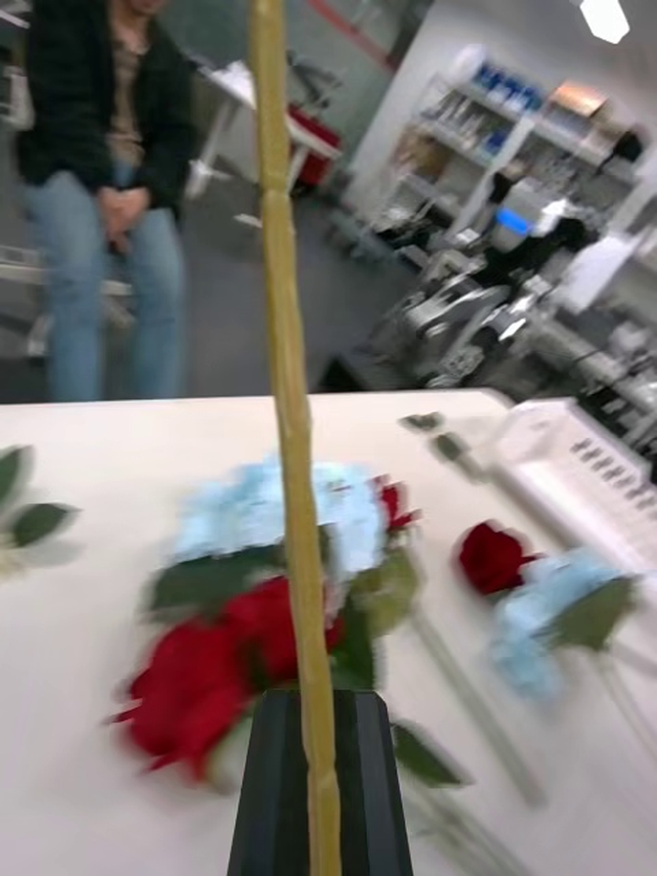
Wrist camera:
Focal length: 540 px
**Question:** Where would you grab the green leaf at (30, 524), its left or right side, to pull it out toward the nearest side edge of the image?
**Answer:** Left.

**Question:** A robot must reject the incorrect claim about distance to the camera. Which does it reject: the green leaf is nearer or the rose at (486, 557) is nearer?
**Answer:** The rose is nearer.

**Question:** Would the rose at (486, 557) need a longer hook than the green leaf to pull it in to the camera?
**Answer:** Yes.

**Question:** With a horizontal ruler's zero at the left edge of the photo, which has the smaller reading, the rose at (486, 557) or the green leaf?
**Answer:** The green leaf.

